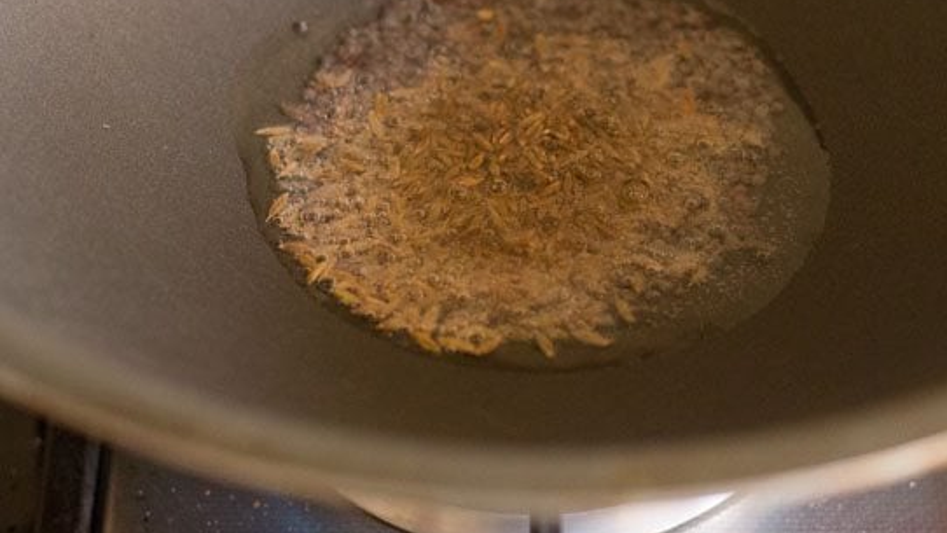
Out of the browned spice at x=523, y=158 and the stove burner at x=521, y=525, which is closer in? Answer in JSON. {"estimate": "stove burner"}
